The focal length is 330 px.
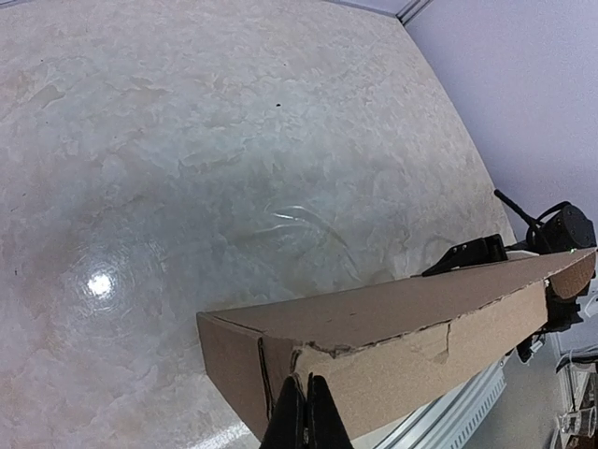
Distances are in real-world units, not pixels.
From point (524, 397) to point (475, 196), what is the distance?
17.19 inches

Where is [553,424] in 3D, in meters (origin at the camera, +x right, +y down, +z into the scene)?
(0.650, 0.510, 0.559)

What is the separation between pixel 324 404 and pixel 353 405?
0.239ft

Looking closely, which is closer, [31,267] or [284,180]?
[31,267]

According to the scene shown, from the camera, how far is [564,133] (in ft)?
1.789

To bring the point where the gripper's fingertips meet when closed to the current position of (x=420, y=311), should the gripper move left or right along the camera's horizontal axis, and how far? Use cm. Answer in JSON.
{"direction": "right", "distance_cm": 6.3}

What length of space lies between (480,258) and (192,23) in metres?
0.478

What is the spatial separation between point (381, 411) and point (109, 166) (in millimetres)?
308

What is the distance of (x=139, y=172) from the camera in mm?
300

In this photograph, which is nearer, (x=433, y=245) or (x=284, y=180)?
(x=284, y=180)

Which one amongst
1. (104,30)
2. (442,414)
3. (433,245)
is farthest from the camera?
(433,245)

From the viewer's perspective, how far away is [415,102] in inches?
23.31

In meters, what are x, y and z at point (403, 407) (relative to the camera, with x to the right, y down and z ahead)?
(0.053, 0.094, 0.147)

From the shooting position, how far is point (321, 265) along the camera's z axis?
37.1cm

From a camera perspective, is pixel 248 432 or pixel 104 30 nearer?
pixel 248 432

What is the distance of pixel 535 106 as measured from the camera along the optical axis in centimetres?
58.3

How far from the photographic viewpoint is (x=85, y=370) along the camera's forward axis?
22.1cm

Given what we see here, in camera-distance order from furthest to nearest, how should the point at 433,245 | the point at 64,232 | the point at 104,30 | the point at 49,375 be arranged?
the point at 433,245 → the point at 104,30 → the point at 64,232 → the point at 49,375

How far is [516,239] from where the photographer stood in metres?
0.687

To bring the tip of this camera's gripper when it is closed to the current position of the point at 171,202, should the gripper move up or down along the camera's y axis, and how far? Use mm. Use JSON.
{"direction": "up", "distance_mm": 73}

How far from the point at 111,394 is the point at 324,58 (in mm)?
539

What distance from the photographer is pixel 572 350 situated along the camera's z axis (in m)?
0.618

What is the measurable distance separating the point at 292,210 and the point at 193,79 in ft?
0.663

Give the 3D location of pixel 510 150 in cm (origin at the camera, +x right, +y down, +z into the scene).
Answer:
(50.5, -18.0, 66.8)

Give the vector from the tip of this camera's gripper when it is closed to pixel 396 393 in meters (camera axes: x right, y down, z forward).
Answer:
(0.047, 0.033, 0.051)

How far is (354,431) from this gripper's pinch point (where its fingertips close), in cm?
6.6

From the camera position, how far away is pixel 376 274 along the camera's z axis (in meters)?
0.406
